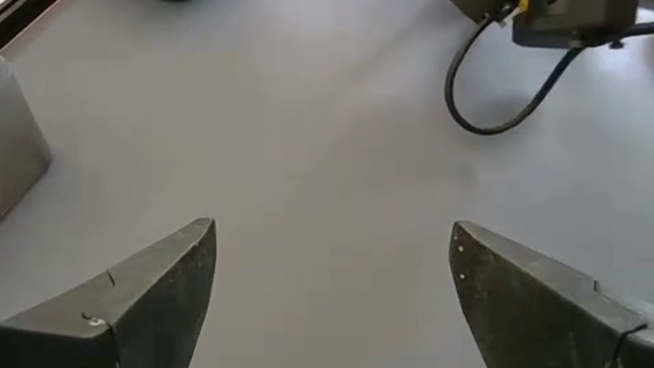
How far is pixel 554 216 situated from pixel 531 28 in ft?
0.43

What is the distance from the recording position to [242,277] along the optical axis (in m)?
0.28

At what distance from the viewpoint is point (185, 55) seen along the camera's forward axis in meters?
0.38

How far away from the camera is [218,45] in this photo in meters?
0.39

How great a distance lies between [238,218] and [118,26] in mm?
244

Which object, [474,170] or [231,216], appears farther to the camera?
[474,170]

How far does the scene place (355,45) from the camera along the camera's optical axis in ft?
1.32

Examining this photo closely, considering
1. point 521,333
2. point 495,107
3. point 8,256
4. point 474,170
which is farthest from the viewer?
point 495,107

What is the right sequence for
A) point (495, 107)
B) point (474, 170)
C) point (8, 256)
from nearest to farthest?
point (8, 256)
point (474, 170)
point (495, 107)

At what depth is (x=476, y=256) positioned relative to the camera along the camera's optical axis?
0.10 meters

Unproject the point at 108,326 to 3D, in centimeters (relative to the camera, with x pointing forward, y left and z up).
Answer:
(5.8, 3.0, -1.9)

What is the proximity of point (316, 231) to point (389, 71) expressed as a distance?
0.553ft

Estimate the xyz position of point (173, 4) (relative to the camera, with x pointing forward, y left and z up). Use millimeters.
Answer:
(422, 153, 178)

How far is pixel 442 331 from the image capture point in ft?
0.88

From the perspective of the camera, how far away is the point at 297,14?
0.42 meters

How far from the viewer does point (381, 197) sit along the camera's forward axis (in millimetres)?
316

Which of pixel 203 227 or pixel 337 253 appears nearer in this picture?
pixel 203 227

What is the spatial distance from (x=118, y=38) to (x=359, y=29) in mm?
225

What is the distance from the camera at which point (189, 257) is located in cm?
8.5

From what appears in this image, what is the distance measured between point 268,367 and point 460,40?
32.8 cm

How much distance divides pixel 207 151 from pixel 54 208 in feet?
0.37

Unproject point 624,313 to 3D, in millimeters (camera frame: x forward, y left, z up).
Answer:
(67, -42, -18)

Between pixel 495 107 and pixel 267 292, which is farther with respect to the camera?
pixel 495 107
